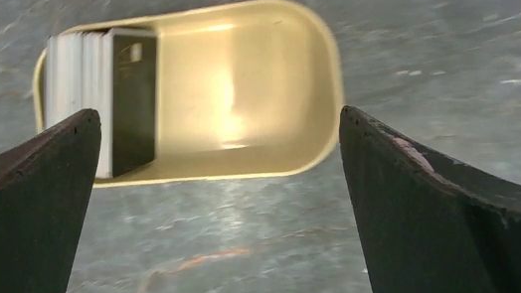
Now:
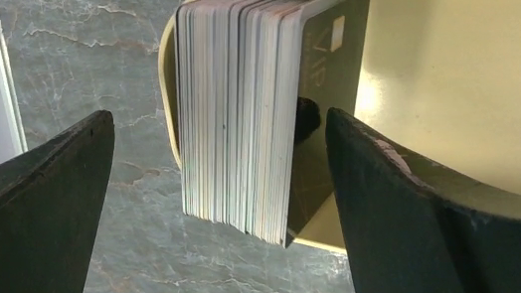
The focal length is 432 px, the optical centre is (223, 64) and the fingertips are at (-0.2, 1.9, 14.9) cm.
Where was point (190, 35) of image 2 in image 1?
[56, 51]
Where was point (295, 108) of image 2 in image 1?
[112, 84]
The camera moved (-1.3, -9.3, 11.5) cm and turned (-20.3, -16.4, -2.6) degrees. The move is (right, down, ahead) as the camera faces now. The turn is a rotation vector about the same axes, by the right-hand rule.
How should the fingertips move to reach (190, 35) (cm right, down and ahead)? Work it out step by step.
Same point in image 1: (56, 51)
Lens distortion: small
Without the rotation = (56, 51) rotated by (20.3, 16.4, 2.6) degrees = (185, -110)
Disparity in y = -110 − 35 = -145 px
Pixels from centre = -110 − 64 = -174 px
Depth = (focal length × move down − pixels from centre × move ahead) ÷ disparity = (432 × (-9.3) − (-174) × 11.5) ÷ (-145) = (-4017.6 − (-2001)) ÷ (-145) = -2016.6 ÷ (-145) = 13.9 cm
Right of the camera = (x − centre x) × depth ÷ focal length = (190 − 223) × 13.9 ÷ 432 = -1.1 cm
Down from the camera = (y − centre y) × depth ÷ focal length = (35 − 64) × 13.9 ÷ 432 = -0.9 cm
Offset = (right, down, depth) − fingertips = (-1.1, -0.9, 13.9) − (-0.2, 1.9, 14.9) = (-0.9, -2.8, -1.0) cm
Between the fingers? no
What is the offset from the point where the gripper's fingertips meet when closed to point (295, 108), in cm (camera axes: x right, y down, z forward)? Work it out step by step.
Same point in image 1: (112, 84)
Lens distortion: small
Without the rotation = (112, 84) rotated by (20.3, 16.4, 2.6) degrees = (240, -75)
Disparity in y = -75 − 108 = -183 px
Pixels from centre = -75 − 64 = -139 px
Depth = (focal length × move down − pixels from centre × move ahead) ÷ disparity = (432 × (-9.3) − (-139) × 11.5) ÷ (-183) = (-4017.6 − (-1598.5)) ÷ (-183) = -2419.1 ÷ (-183) = 13.2 cm
Right of the camera = (x − centre x) × depth ÷ focal length = (295 − 223) × 13.2 ÷ 432 = 2.2 cm
Down from the camera = (y − centre y) × depth ÷ focal length = (108 − 64) × 13.2 ÷ 432 = 1.3 cm
Offset = (right, down, depth) − fingertips = (2.2, 1.3, 13.2) − (-0.2, 1.9, 14.9) = (2.4, -0.6, -1.7) cm
Between the fingers? maybe
